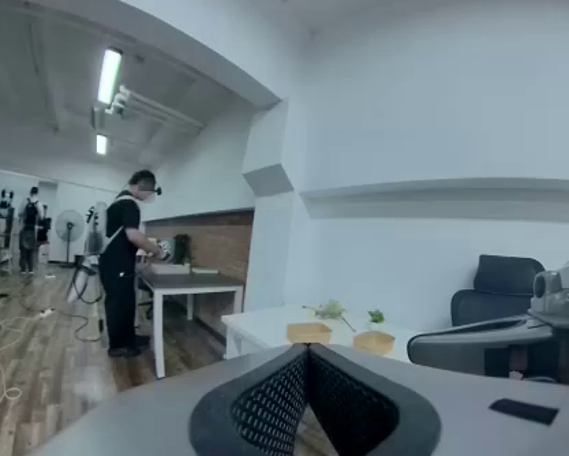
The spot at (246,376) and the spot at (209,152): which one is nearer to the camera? The spot at (246,376).
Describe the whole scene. The photo shows a bright room with white walls, a wood-look floor and tube lights on the ceiling. Dark gripper fingers are at the bottom, in front of a white table holding two tan containers and some green plant pieces. On the left, a person in dark clothes works at another table, with another person and a standing fan farther back.
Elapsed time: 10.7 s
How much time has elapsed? The elapsed time is 10.7 seconds.
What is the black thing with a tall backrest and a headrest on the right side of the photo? It is a black office chair.
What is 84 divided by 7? 84 divided by 7 is 12.
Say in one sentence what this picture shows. A gripper's view over a white table with two tan containers and some greenery, in a room where people are standing in the background.
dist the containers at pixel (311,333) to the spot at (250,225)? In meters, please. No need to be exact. Around 1.38 metres.
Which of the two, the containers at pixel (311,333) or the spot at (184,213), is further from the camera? The spot at (184,213).
